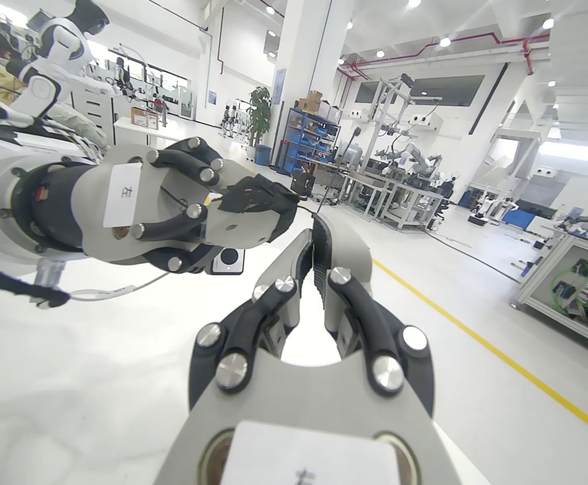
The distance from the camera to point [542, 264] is 217 centimeters.
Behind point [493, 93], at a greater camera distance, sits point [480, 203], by 110 centimeters.
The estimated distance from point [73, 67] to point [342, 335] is 294 centimeters.
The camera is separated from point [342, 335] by 9 centimeters.
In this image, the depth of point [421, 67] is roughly 586 centimeters.
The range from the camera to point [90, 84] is 176 centimeters.
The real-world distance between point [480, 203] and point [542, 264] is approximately 499 centimeters.
